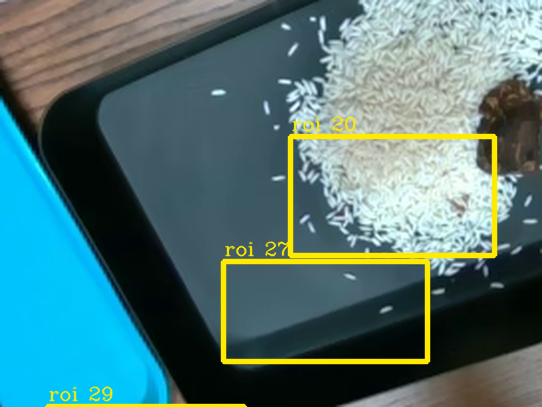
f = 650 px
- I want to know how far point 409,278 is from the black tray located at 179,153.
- 13.2 cm
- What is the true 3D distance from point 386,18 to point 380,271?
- 12.6 cm
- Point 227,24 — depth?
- 29.2 cm
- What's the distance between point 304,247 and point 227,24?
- 11.5 cm
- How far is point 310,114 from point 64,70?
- 11.8 cm
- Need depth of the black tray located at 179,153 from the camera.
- 31.6 cm
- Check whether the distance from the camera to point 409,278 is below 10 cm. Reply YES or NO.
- NO
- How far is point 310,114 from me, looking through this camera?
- 30.1 cm
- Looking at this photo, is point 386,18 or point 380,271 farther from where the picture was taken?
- Point 380,271
